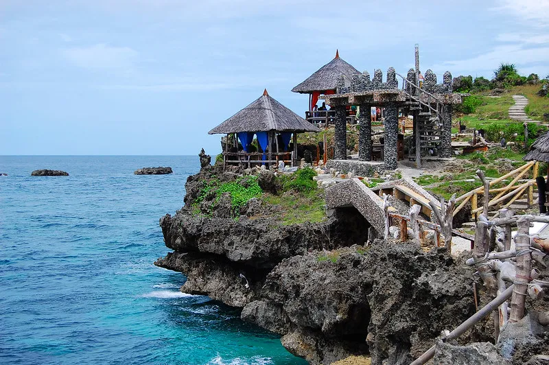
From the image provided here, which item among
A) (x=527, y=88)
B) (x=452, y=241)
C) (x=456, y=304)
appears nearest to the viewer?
(x=456, y=304)

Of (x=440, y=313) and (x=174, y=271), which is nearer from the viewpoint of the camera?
(x=440, y=313)

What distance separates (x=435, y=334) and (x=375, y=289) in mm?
1967

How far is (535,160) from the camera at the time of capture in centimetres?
1608

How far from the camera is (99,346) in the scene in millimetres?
23078

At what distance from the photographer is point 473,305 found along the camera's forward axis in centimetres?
1329

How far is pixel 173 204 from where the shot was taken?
71.7 m

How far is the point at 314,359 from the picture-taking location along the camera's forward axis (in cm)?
1909

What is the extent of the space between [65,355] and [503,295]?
56.2 feet

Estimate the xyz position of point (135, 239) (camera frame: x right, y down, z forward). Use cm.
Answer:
(-1050, 428, 4666)

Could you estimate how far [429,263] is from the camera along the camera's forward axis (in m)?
14.4

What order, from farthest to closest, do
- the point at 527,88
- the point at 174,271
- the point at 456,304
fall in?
the point at 527,88
the point at 174,271
the point at 456,304

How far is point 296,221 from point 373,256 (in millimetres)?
9167

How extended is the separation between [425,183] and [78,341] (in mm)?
15603

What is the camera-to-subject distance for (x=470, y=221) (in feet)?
69.0

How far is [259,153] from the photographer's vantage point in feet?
119

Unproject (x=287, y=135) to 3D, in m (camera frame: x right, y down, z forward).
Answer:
(0.79, -2.93, 38.44)

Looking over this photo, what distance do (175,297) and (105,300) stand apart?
3.42 meters

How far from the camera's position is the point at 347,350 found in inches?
724

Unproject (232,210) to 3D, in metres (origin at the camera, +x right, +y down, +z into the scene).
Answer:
(-1.92, 1.28, 28.53)

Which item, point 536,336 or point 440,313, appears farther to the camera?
point 440,313

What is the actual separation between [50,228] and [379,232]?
40.2 meters

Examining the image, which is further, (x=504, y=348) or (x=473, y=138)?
(x=473, y=138)
